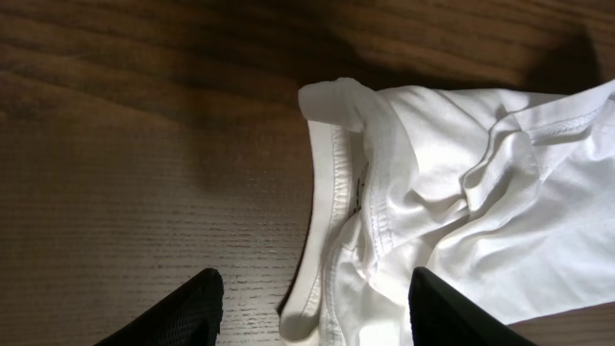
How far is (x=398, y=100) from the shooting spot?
0.582ft

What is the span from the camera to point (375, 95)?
0.172 meters

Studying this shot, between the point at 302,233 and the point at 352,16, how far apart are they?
0.411 ft

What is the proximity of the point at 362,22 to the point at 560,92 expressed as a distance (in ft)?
0.491

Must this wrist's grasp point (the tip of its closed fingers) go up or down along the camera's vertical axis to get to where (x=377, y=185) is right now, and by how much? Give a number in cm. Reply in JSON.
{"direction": "up", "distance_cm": 2.7}

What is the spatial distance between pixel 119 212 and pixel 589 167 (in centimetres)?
29.7

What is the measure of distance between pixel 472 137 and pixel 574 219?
0.313 ft

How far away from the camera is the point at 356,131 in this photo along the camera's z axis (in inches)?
6.87

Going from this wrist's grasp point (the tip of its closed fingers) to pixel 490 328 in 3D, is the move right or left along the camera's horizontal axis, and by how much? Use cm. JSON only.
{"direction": "right", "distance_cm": 3.6}

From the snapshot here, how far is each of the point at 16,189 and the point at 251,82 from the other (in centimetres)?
12.4

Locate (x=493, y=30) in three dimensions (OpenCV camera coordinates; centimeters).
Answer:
(11.4, -8.9, 19.2)

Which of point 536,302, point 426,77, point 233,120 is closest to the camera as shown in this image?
point 233,120

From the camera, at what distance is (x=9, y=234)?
0.491 feet

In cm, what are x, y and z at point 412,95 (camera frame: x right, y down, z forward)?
(5.9, -4.5, 17.9)

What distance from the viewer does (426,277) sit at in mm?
84

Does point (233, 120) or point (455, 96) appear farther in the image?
point (455, 96)

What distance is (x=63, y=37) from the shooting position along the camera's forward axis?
0.468 ft

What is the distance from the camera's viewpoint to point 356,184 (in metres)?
0.180

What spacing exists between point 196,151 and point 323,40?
9.1cm

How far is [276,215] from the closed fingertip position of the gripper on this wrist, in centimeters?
8.6

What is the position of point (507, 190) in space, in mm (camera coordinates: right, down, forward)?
(128, 11, 200)

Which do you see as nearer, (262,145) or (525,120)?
(262,145)

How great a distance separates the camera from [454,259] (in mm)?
198

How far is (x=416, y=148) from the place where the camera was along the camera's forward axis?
0.181 metres

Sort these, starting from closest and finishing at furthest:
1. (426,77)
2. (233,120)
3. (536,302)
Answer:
1. (233,120)
2. (426,77)
3. (536,302)

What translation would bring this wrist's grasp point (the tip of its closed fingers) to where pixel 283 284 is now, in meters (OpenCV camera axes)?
(-0.015, 0.032, 0.091)
